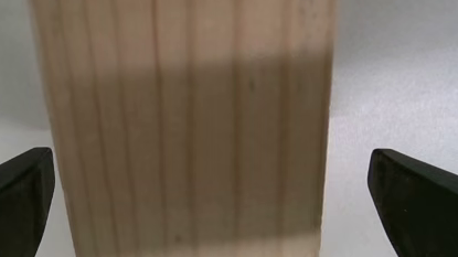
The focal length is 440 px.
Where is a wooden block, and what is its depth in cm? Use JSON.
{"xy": [187, 41], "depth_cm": 5.1}
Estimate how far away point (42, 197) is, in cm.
9.9
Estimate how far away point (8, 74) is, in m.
0.11
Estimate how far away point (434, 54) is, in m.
0.12
